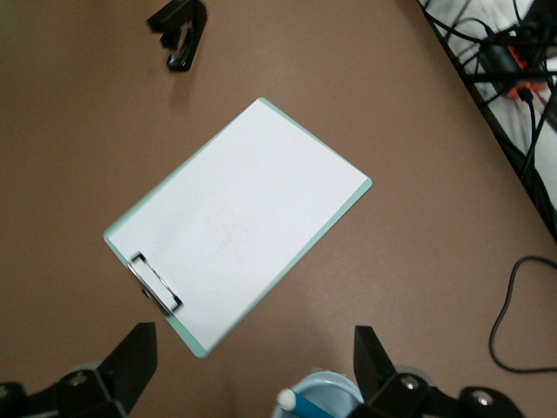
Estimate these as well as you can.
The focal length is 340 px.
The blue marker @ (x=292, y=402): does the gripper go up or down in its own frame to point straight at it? Down.
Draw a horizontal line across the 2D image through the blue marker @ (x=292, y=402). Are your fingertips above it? Yes.
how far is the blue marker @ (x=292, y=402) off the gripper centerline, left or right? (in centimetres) Right by 2.1 centimetres.
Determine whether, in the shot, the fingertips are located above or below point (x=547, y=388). Above.
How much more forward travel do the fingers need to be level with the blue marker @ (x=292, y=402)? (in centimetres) 8.6 centimetres.
